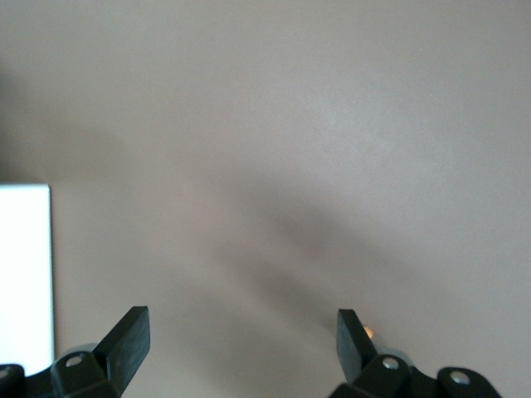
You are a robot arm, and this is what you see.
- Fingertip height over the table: 26.3 centimeters
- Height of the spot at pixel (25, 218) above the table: 4.7 centimeters
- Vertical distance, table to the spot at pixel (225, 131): 0.0 centimeters
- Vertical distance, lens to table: 41.5 centimeters
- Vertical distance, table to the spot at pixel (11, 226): 6.9 centimeters
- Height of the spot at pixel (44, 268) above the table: 1.9 centimeters
